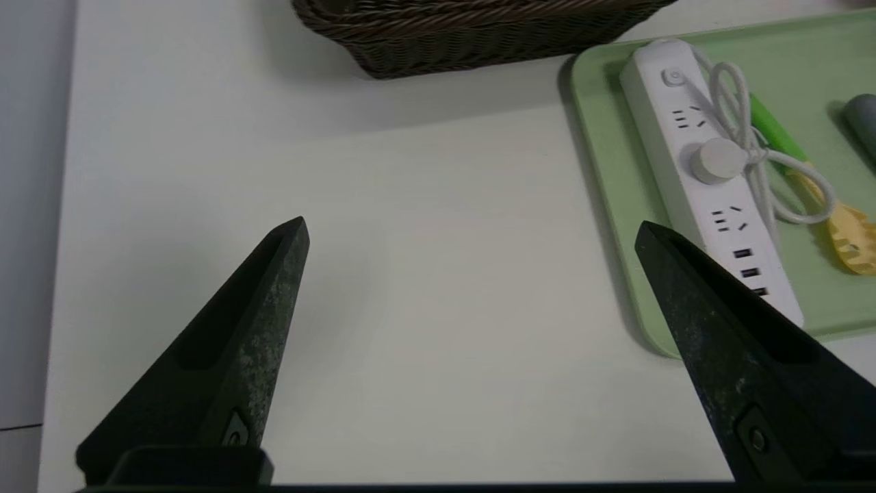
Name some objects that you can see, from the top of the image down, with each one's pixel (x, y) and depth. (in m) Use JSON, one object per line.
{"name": "brown wicker basket", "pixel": [388, 38], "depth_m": 0.291}
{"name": "green tray", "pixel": [805, 71], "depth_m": 0.384}
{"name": "white power strip", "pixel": [666, 90], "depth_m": 0.343}
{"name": "yellow slotted spoon", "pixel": [853, 237], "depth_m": 0.329}

